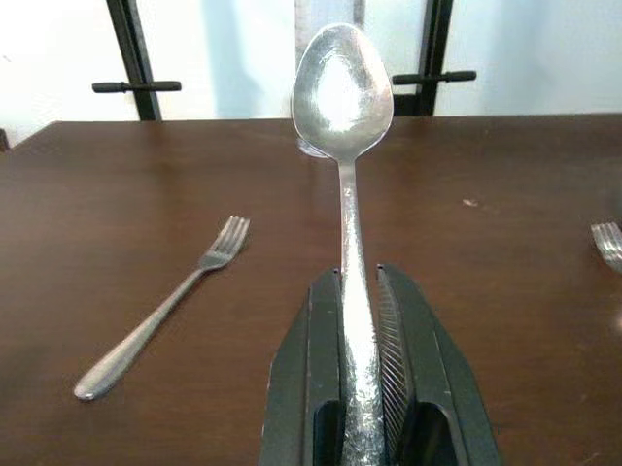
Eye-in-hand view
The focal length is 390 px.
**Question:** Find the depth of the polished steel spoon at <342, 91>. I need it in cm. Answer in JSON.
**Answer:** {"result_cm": 14.9}

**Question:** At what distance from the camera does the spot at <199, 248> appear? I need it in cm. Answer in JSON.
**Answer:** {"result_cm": 30.9}

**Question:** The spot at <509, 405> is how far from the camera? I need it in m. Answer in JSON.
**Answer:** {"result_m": 0.193}

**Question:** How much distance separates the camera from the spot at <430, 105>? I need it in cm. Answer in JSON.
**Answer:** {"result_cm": 111.3}

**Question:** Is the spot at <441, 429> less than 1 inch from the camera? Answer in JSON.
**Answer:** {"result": false}

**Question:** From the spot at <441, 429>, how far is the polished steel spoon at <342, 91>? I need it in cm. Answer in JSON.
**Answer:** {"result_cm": 12.1}

